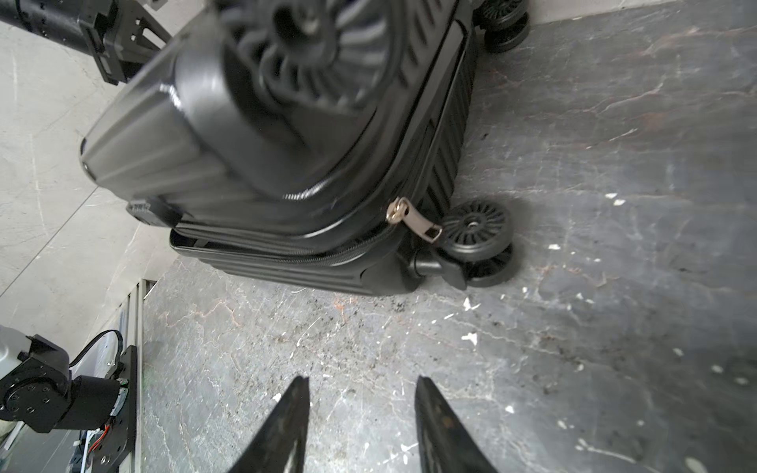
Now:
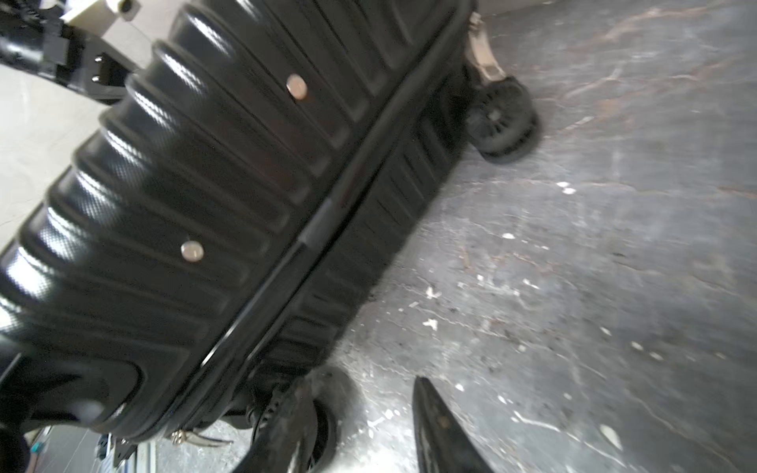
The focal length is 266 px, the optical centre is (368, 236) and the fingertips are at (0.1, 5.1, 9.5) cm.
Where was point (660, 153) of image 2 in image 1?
[718, 166]
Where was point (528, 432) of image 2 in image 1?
[597, 463]
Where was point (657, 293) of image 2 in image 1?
[734, 312]
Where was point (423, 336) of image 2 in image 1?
[462, 351]
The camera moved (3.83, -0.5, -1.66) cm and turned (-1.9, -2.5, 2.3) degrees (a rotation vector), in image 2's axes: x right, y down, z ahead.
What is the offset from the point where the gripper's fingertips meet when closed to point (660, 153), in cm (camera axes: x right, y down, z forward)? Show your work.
Match in image 1: (718, 166)
Lens distortion: small
Without the rotation = (718, 166) rotated by (1.9, 2.5, -2.3) degrees = (752, 136)
Disparity in x = 752 - 660 = 92 px
Pixels from centre = 752 - 368 = 384 px
Depth = (focal length * move right - pixels from centre * move ahead) / disparity = (266 * 3.83 - 384 * (-1.66)) / 92 = (1018.78 - (-637.44)) / 92 = 1656.22 / 92 = 18.0 cm
Right of the camera ~ 19.9 cm
Down from the camera ~ -5.3 cm
Offset = (right, down, depth) - fingertips = (19.9, -5.3, 18.0) - (0.1, 5.1, 9.5) = (19.8, -10.4, 8.5) cm
Between the fingers? no
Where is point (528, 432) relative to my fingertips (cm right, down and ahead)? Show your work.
Match in image 1: (597, 463)
Lens distortion: small
Without the rotation = (597, 463) rotated by (1.9, 2.5, -2.3) degrees = (620, 447)
Disparity in x = 620 - 528 = 92 px
Pixels from centre = 620 - 368 = 252 px
Depth = (focal length * move right - pixels from centre * move ahead) / disparity = (266 * 3.83 - 252 * (-1.66)) / 92 = (1018.78 - (-418.32)) / 92 = 1437.1 / 92 = 15.6 cm
Right of the camera ~ 9.4 cm
Down from the camera ~ 10.7 cm
Offset = (right, down, depth) - fingertips = (9.4, 10.7, 15.6) - (0.1, 5.1, 9.5) = (9.3, 5.6, 6.1) cm
Between the fingers? no
